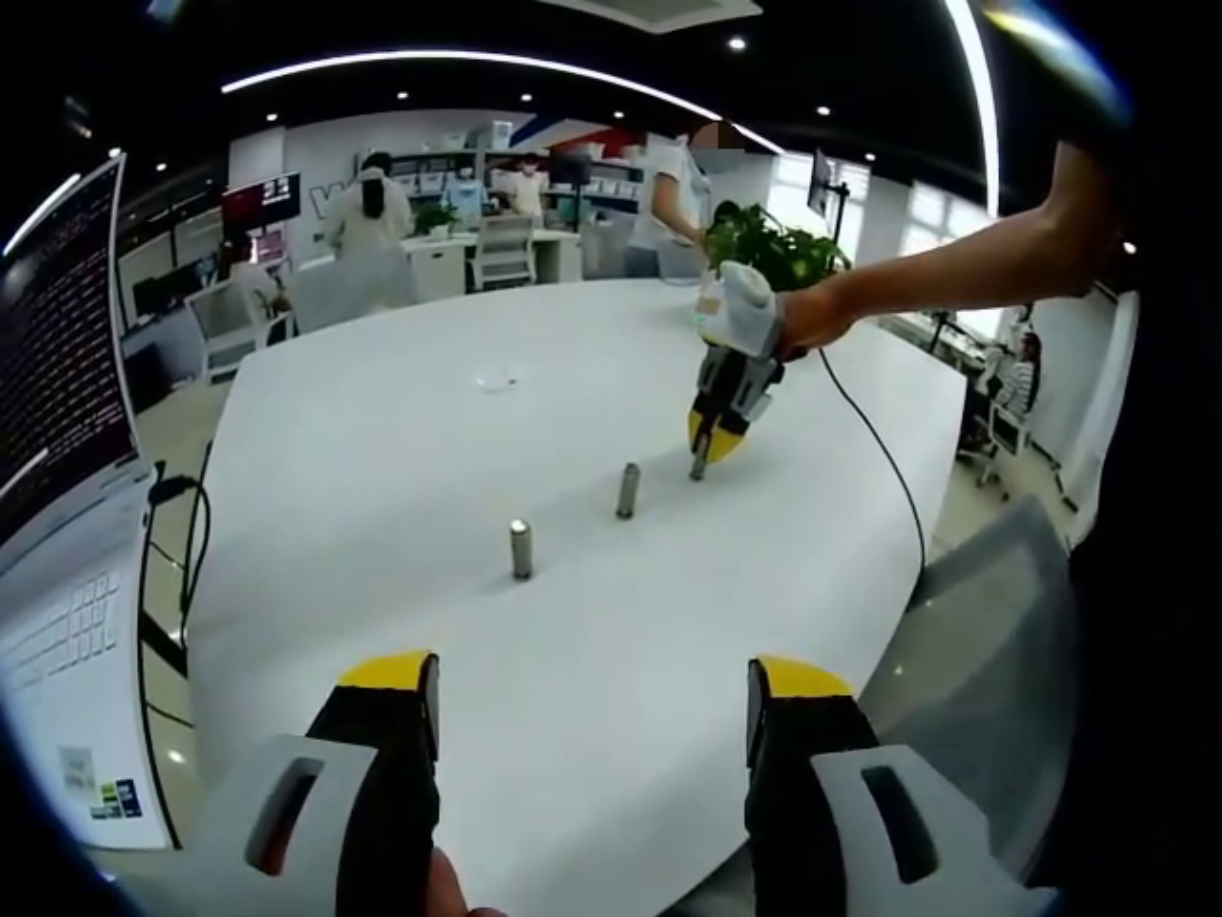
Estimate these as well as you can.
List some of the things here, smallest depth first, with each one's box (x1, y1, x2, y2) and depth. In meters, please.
1. silver metal cylinder: [510, 520, 533, 581], 0.282 m
2. silver metal cylinder: [617, 462, 640, 520], 0.350 m
3. white desk: [189, 281, 964, 917], 0.404 m
4. green potted plant: [706, 203, 852, 292], 0.711 m
5. white office chair: [288, 246, 420, 334], 0.911 m
6. black computer monitor: [808, 151, 831, 216], 1.532 m
7. white desk: [300, 229, 582, 302], 2.444 m
8. white office chair: [468, 216, 537, 292], 2.682 m
9. green potted plant: [414, 203, 458, 237], 2.808 m
10. black computer monitor: [548, 151, 592, 189], 3.219 m

